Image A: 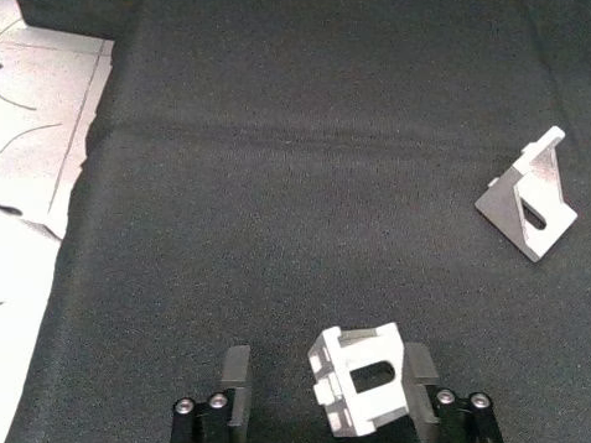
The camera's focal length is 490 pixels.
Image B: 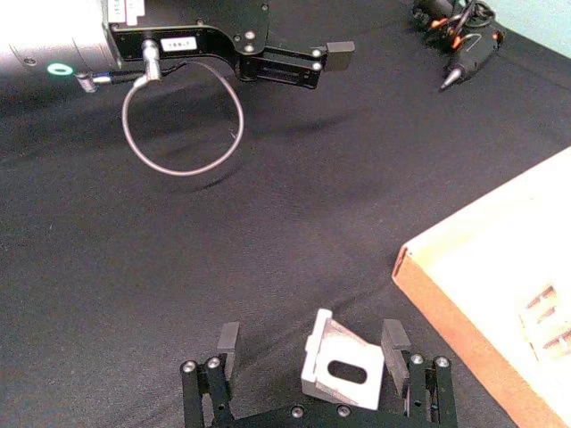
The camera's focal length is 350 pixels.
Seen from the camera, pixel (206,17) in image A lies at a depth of 27.3 centimeters.
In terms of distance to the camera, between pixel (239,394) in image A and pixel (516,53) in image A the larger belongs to pixel (516,53) in image A.
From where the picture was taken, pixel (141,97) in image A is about 24.6 centimeters away.
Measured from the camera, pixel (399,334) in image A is 21.3 centimeters away.
